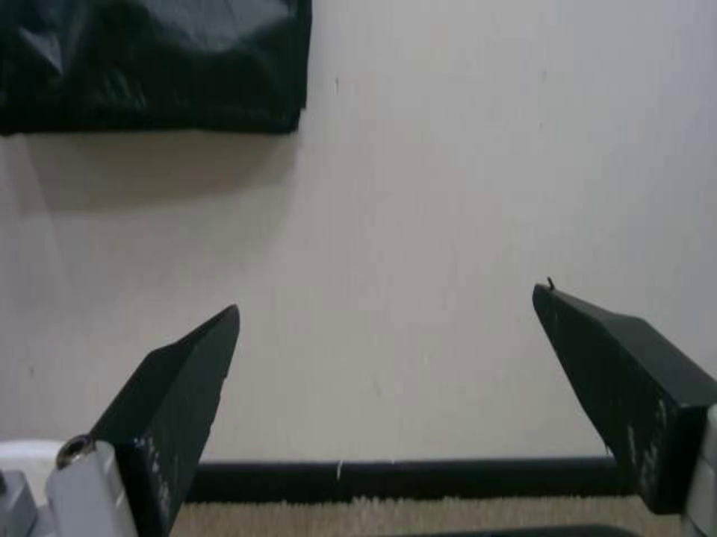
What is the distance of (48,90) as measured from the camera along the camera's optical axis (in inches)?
12.24

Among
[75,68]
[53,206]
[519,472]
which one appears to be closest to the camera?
[75,68]

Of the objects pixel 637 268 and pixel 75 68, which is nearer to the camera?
pixel 75 68

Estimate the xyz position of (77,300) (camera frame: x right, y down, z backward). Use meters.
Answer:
(-0.363, 0.030, -0.460)

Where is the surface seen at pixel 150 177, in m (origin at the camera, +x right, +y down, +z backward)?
(-0.247, -0.082, -0.424)

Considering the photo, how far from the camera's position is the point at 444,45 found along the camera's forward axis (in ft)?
1.337

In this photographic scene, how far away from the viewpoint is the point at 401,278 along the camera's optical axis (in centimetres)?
48.9

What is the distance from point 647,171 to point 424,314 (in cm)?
31.9

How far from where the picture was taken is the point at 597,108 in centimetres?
44.0

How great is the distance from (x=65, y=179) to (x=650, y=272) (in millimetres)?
762

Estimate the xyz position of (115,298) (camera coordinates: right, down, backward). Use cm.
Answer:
(-31.6, 2.8, -46.4)

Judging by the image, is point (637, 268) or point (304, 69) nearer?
point (304, 69)

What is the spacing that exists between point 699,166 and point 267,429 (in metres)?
0.649

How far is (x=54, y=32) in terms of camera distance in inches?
12.09

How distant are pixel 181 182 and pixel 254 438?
0.297 m

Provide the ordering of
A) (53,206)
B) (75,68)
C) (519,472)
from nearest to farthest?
(75,68) → (53,206) → (519,472)

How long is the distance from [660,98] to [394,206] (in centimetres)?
33.9

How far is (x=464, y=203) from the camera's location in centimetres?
46.4

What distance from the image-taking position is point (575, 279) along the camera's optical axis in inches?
19.92

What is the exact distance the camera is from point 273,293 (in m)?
0.481

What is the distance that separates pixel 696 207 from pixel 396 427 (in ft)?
1.549

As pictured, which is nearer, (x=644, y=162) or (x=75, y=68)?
(x=75, y=68)

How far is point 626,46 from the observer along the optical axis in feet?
1.385
